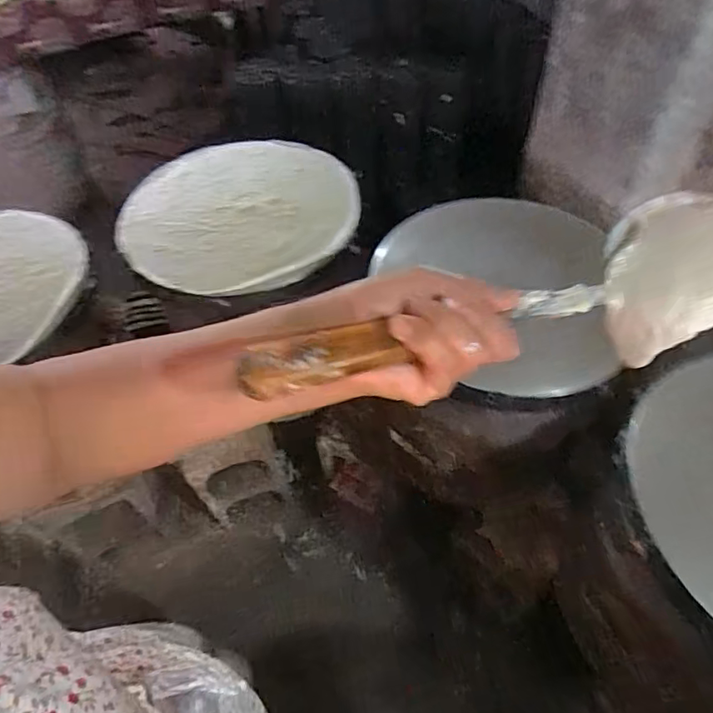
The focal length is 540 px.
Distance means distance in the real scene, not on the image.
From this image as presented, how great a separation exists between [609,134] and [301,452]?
3.550ft

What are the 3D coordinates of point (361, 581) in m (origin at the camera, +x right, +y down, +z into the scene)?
(0.012, 0.573, 1.387)

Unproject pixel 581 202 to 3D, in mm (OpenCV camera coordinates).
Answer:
(394, -269, 931)

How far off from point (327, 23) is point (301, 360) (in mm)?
1256

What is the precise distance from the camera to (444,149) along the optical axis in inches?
52.87

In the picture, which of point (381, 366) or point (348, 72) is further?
point (348, 72)

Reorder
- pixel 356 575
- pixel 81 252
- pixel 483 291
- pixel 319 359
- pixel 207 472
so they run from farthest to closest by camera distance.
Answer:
1. pixel 356 575
2. pixel 207 472
3. pixel 81 252
4. pixel 483 291
5. pixel 319 359

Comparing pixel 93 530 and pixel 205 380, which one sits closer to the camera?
pixel 205 380

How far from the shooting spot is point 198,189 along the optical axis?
3.058 feet

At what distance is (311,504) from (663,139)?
1.176 meters

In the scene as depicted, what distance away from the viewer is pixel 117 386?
13.58 inches

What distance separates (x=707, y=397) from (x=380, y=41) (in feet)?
3.267

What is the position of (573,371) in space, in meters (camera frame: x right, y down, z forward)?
(0.272, 0.018, 0.670)

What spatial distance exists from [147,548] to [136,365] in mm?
1296

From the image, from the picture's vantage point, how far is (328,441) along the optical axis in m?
1.164

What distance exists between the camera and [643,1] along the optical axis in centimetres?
72.7

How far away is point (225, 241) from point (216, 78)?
2.065 meters

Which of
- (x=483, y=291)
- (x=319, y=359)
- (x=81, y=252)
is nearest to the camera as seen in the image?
(x=319, y=359)

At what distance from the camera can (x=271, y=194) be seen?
0.908 meters

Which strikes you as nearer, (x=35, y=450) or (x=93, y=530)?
(x=35, y=450)

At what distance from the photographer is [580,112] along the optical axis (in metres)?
0.896

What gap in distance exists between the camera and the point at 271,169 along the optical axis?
0.948 metres

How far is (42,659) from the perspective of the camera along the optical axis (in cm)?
23.1
